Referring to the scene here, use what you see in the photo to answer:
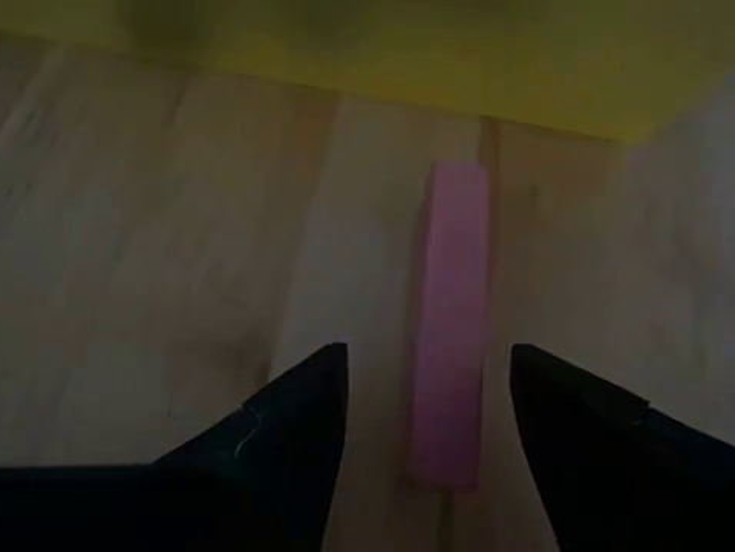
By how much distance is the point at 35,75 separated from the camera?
15.5cm

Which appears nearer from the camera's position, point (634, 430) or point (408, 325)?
point (634, 430)

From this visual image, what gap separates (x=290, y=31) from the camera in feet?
0.457

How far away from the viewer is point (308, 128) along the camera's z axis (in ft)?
0.501

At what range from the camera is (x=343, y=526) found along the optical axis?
0.112 m

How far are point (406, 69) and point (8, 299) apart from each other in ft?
0.403

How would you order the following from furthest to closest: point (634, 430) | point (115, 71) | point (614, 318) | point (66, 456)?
point (115, 71)
point (614, 318)
point (66, 456)
point (634, 430)

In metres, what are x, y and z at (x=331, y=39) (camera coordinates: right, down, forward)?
(-0.010, -0.066, 0.139)

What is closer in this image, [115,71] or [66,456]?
[66,456]

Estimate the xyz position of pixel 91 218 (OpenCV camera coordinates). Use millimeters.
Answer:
(-75, -16, 138)

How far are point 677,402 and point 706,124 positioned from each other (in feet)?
0.321

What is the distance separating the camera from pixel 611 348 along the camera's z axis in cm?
13.2

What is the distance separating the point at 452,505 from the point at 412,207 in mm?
79

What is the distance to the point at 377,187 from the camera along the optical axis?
146mm

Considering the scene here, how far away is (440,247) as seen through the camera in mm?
129

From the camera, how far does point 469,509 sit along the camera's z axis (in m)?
0.115

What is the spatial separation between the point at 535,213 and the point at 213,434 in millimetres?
113

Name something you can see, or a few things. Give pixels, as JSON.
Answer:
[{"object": "pink block", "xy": [450, 308]}]
